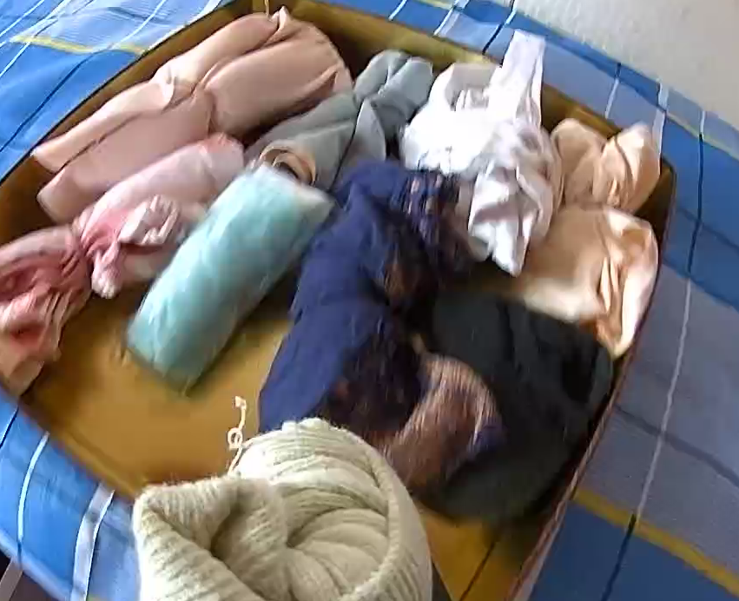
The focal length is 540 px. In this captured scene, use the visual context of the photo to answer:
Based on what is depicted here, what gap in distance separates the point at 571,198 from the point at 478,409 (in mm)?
128

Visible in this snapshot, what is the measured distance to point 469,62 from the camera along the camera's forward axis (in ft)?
0.963

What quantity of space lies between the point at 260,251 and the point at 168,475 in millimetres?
104

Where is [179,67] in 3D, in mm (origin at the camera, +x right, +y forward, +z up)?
(-95, 256, 130)

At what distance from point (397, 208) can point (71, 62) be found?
0.309m

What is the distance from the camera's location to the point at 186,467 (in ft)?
0.685

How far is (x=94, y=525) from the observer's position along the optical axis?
0.638ft

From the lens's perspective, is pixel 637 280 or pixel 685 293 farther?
pixel 685 293

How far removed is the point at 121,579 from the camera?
0.625 ft

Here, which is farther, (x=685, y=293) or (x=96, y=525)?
(x=685, y=293)

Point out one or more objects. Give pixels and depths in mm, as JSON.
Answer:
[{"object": "yellow tray", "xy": [142, 419], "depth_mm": 217}, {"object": "dark garments", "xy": [403, 307], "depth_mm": 208}]

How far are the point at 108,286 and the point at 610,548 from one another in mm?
252

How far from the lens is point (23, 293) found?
0.693 feet

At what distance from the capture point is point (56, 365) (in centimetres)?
22.4

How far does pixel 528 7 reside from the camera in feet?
1.385

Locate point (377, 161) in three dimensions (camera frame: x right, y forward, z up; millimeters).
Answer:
(4, 234, 62)

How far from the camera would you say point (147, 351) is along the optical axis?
211 mm
